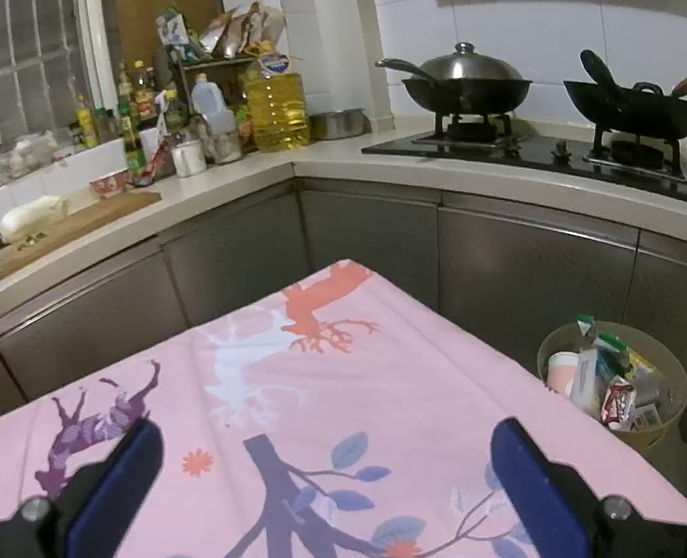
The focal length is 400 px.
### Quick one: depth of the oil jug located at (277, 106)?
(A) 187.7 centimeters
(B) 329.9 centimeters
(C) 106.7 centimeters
(C)

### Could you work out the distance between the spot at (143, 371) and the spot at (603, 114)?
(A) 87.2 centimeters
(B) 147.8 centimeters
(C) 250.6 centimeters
(A)

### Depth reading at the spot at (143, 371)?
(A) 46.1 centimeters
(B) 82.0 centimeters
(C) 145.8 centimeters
(A)

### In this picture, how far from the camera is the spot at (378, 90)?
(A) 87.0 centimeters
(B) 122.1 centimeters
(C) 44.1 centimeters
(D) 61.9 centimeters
(B)

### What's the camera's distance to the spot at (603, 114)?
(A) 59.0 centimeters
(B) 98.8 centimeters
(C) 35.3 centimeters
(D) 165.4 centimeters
(A)

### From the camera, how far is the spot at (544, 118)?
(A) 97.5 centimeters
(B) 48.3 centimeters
(A)

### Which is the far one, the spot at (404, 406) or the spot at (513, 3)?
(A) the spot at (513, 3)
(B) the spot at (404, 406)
(A)

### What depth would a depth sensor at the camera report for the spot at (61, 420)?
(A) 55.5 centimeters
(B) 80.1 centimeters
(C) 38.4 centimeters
(C)

